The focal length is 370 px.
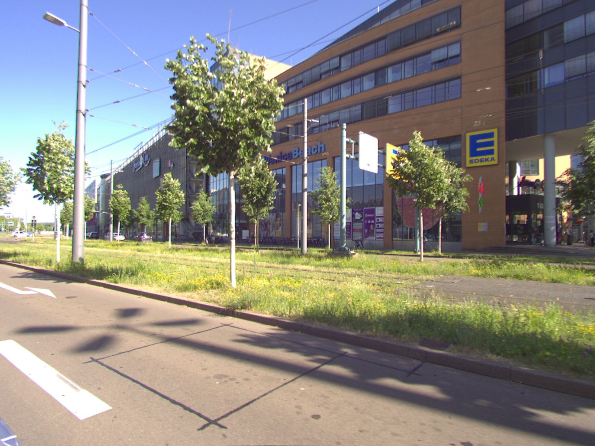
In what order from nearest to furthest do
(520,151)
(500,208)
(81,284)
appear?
1. (81,284)
2. (500,208)
3. (520,151)

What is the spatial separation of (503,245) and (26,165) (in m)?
33.9

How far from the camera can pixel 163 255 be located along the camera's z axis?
26433 millimetres

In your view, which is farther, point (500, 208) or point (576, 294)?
point (500, 208)

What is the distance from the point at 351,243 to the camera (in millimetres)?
42452

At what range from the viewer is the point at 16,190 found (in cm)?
2328

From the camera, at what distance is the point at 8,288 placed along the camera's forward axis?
9310 mm

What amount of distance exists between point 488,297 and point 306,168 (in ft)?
49.6

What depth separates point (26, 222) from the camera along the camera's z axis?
2478 inches

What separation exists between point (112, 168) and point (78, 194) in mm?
29722

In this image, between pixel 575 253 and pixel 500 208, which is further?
pixel 500 208

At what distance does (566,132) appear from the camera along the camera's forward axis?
32650 millimetres

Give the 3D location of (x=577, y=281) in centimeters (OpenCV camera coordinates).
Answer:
(920, 187, 1289)

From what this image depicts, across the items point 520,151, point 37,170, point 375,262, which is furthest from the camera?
point 520,151

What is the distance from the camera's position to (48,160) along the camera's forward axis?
14769mm

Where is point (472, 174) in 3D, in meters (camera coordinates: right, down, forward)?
(15.48, -4.16, 34.02)

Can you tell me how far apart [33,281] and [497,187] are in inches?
1324

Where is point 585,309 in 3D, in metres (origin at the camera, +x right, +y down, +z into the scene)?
(6.07, 1.78, 8.28)

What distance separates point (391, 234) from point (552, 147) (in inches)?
600

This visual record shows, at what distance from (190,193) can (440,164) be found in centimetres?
5755

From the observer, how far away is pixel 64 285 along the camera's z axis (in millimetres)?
9797

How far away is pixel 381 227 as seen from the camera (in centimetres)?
3988

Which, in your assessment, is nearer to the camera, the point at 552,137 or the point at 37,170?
the point at 37,170
